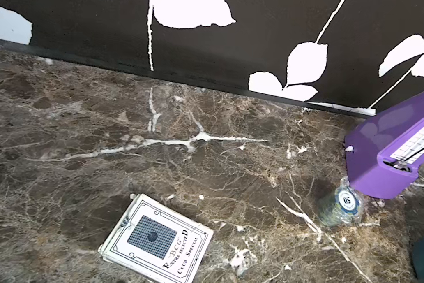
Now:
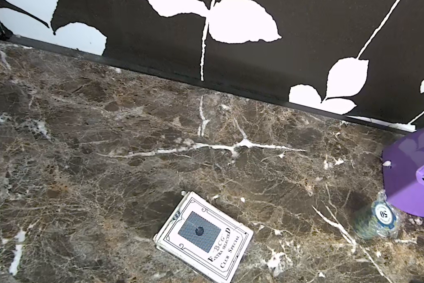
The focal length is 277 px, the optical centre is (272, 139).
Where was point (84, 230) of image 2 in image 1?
[12, 249]
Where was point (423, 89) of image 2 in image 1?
[381, 73]
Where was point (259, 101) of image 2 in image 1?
[216, 91]
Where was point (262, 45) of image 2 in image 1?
[216, 30]
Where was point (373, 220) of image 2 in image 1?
[337, 207]
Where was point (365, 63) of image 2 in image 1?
[324, 48]
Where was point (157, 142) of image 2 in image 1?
[100, 141]
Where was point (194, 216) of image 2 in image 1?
[145, 220]
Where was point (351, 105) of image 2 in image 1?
[313, 91]
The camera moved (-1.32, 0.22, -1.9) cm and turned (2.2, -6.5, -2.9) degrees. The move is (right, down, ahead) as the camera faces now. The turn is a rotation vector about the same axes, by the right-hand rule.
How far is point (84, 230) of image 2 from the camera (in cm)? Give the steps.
Match in image 1: (12, 249)
Lens distortion: small, but non-square pixels can throw off triangulation
Depth ≈ 29.5 cm
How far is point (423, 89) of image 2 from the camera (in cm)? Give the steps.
Match in image 1: (381, 73)
Lens distortion: small
With the camera's turn undone = (381, 73) rotated by (-2.2, 6.5, 2.9) degrees = (421, 88)
Disparity in x = 421 − 423 = -2 px, too small to triangulate
Depth ≈ 51.4 cm
